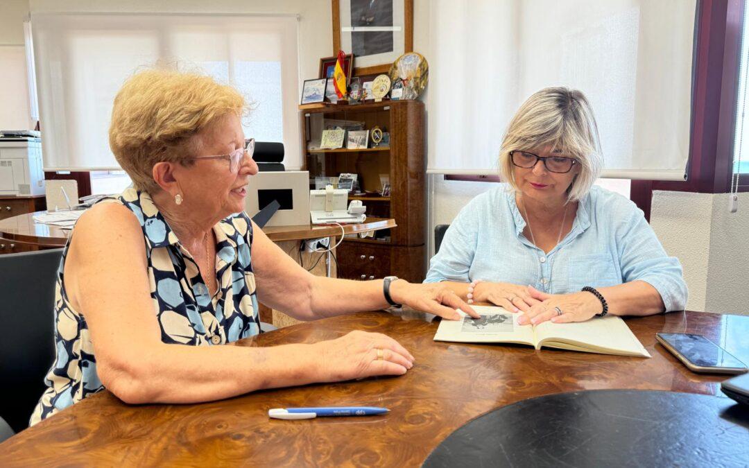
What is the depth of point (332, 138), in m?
4.438
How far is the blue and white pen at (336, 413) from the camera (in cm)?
75.0
